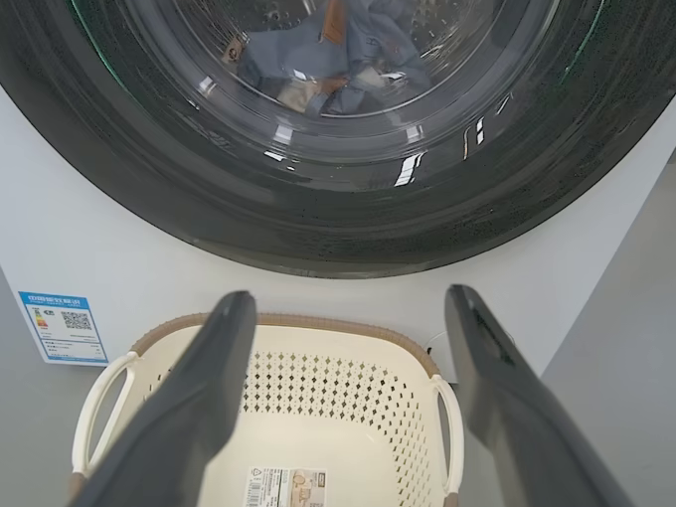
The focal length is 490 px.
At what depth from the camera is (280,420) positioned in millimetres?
545

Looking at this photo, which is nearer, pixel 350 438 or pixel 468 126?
pixel 468 126

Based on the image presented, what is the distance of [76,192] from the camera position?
0.40 meters

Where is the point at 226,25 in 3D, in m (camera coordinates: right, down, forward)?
(-0.091, -0.184, 0.377)

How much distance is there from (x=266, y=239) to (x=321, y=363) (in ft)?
0.59

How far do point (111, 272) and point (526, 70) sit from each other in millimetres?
397

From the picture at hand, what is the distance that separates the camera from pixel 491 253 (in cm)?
44.4

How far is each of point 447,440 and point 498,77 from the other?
36.7cm

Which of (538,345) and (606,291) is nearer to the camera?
(538,345)

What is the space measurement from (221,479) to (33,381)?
9.80 inches

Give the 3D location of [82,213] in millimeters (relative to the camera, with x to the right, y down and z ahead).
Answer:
(-217, -35, 414)

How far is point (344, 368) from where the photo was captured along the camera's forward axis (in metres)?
0.51

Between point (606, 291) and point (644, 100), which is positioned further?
point (606, 291)

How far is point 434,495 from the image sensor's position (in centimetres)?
39.2

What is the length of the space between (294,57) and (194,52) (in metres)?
0.09

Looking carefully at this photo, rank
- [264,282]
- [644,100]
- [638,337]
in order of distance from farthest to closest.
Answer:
[638,337], [264,282], [644,100]

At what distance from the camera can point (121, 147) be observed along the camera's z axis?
34.6cm

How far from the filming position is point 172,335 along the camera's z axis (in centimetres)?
46.4

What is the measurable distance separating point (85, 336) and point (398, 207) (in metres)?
0.37

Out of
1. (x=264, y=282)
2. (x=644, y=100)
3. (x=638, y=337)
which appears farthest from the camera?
(x=638, y=337)

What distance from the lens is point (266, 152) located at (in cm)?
37.1

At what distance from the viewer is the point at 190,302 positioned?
48.5 centimetres

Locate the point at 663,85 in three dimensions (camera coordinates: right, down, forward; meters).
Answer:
(0.218, -0.112, 0.300)
